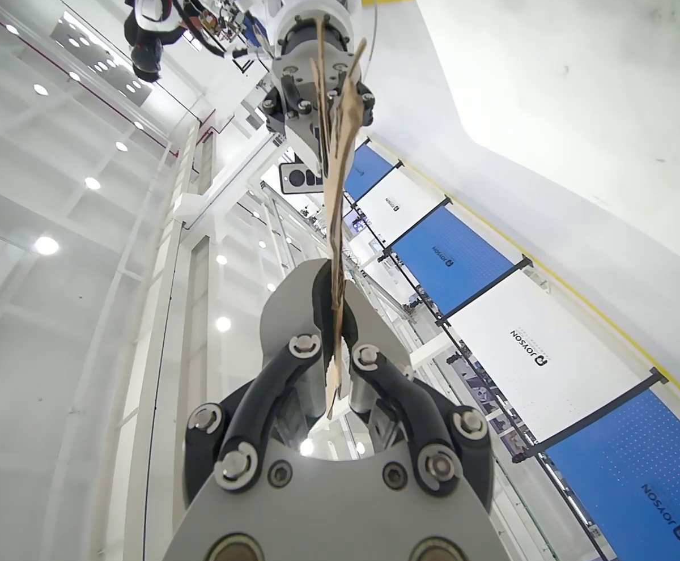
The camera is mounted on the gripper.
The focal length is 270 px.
Q: Is it the case that the surface at (594, 93) is closer to the camera than the high white panelled ceiling at (96, 121)? (Y/N)
A: Y
Q: Which of the two, the surface at (307, 232) or the surface at (157, 337), is further from the camera?
A: The surface at (307, 232)
Q: Judging by depth only, is the surface at (105, 102) nearer to the viewer than the surface at (568, 536)? (Y/N)
A: N
